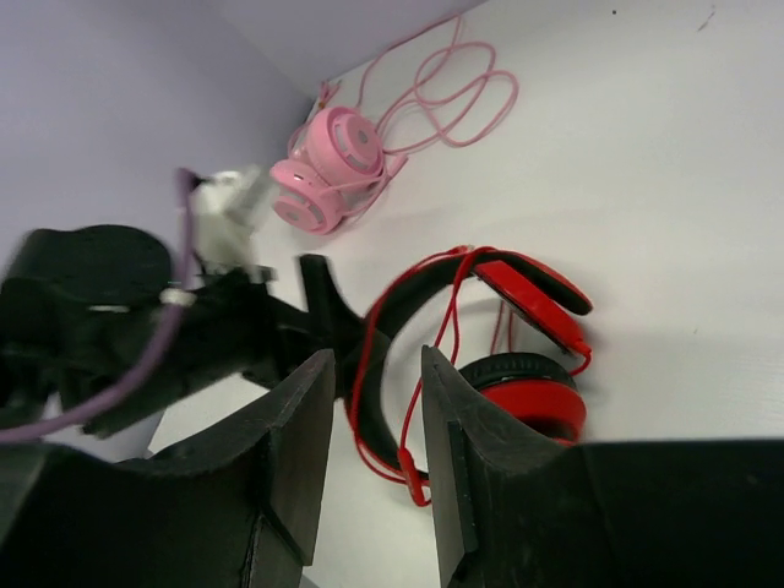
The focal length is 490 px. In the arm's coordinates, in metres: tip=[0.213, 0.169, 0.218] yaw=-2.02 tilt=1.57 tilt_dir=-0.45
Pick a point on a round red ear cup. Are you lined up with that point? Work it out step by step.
Round red ear cup: pixel (527, 385)
Spot straight below the gripper: (623, 505)
Error right in the image ≈ -0.009 m
Error up in the image ≈ 0.047 m
Image right, in the arm's axes = (cos(yaw), sin(yaw)) = (cos(-2.02), sin(-2.02)) = (-0.434, -0.901)
Image up, in the arm's axes = (-sin(yaw), cos(yaw)) = (0.901, -0.434)
Move = error right * image right + error up * image up = -0.009 * (-0.434, -0.901) + 0.047 * (0.901, -0.434) = (0.046, -0.012) m
Target = tip + move = (0.213, 0.169) + (0.046, -0.012) = (0.259, 0.157) m
Length of the move = sqrt(0.046^2 + (-0.012)^2) = 0.048 m
Lined up (within 0.02 m)? 0.048 >= 0.02, so no
